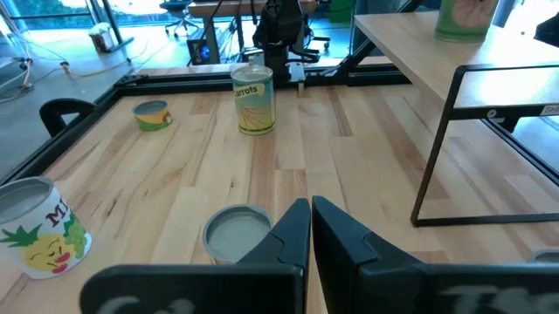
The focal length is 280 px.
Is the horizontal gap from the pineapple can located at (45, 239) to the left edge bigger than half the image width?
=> no
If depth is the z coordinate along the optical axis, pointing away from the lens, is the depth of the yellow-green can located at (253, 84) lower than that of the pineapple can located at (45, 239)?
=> no
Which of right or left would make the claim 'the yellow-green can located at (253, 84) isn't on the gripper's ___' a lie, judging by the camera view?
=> left
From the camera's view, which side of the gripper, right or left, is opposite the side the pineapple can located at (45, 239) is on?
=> right
